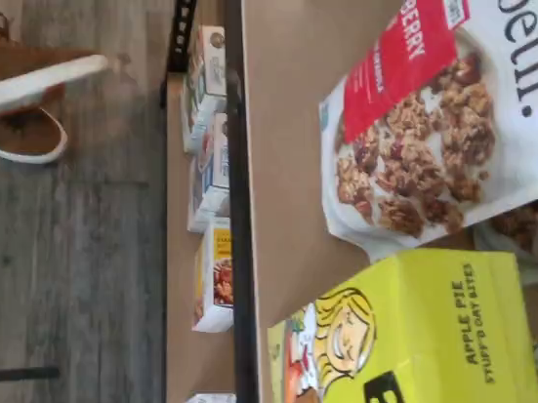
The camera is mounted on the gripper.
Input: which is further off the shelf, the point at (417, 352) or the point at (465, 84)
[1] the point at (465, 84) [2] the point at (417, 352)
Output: 2
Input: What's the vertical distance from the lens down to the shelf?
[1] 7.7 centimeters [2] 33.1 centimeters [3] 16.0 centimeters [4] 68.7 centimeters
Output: 2
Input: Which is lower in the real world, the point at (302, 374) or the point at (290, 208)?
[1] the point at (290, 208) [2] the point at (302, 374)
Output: 1
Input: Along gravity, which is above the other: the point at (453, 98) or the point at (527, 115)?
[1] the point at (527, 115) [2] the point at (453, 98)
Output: 1
